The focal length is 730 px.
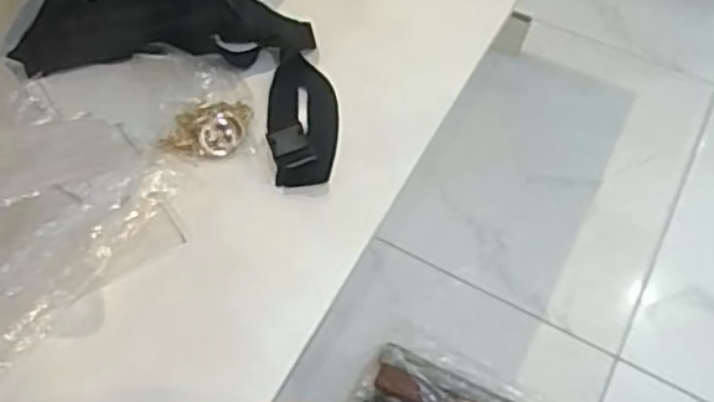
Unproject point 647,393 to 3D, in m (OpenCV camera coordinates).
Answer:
(0.374, 0.256, 1.058)

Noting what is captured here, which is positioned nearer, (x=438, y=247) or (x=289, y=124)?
(x=289, y=124)

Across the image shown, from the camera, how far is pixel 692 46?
149.5 centimetres

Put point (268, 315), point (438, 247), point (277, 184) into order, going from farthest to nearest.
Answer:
point (438, 247) → point (277, 184) → point (268, 315)

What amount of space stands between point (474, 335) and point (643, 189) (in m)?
0.42

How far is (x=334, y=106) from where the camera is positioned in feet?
2.89

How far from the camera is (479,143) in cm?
127.4

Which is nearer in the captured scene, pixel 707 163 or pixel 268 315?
pixel 268 315

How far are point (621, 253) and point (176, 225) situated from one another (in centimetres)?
72.6

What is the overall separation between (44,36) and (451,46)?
510 mm

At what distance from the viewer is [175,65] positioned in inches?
34.56

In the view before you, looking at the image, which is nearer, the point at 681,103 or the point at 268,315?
the point at 268,315

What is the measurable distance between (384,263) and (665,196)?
0.48 m

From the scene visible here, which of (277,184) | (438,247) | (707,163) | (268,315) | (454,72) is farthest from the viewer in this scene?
(707,163)

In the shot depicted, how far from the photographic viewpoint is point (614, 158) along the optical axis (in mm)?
1297

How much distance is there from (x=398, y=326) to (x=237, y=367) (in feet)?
1.30

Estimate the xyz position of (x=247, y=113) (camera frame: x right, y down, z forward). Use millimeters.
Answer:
(-131, -102, 848)

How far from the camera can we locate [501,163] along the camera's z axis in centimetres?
126.3

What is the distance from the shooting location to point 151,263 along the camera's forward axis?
28.93 inches

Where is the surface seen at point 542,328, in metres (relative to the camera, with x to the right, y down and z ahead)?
(0.251, 0.179, 1.096)

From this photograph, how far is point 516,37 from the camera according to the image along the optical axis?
139.5 centimetres

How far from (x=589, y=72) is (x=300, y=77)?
2.306 feet

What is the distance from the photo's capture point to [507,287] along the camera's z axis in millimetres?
1126
